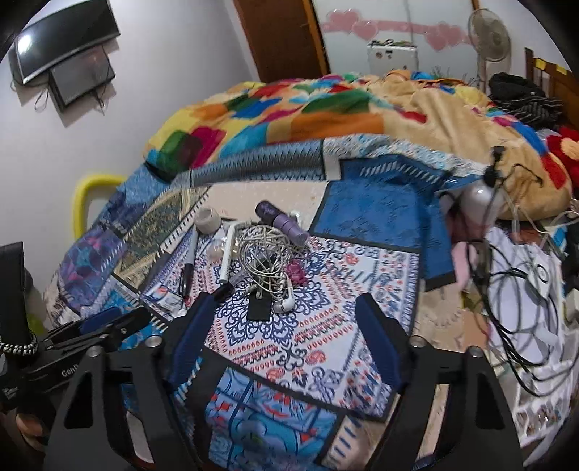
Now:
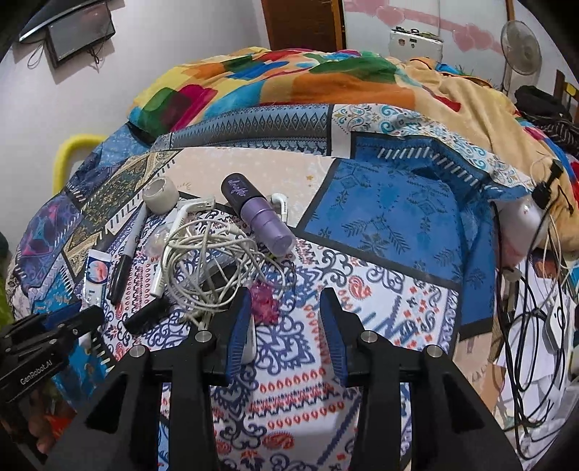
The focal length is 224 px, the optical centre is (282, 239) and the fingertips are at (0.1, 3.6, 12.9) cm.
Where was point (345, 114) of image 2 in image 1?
[332, 146]
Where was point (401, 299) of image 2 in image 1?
[378, 262]
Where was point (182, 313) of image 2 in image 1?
[242, 291]
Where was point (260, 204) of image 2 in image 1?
[284, 217]
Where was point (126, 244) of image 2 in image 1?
[185, 257]
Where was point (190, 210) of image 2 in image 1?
[236, 227]
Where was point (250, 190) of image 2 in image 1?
[276, 210]
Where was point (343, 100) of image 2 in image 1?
[330, 134]
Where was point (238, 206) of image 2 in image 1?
[270, 221]
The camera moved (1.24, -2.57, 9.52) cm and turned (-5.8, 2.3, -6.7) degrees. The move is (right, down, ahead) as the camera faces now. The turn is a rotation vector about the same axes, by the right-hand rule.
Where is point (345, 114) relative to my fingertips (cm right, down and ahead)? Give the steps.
In image 1: (332, 146)
Lens distortion: too large to triangulate
Estimated depth: about 24.1 cm
Right of the camera: about 7.8 cm
Down from the camera: about -15.7 cm
From the fingertips = (right, down, depth) - fingertips = (7.8, -15.7, 24.1) - (0.1, 3.6, 12.9) = (7.7, -19.3, 11.2) cm
Between the fingers? no
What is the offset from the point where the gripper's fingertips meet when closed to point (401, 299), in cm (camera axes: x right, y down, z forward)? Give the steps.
In image 1: (378, 262)
Lens distortion: too large to triangulate
Estimated depth: about 12.2 cm
Right of the camera: about 7.4 cm
Down from the camera: about 3.7 cm
From the fingertips = (right, down, depth) - fingertips = (7.4, 3.7, 12.2) - (0.1, 3.6, 12.9) = (7.3, 0.1, -0.7) cm
Between the fingers? no
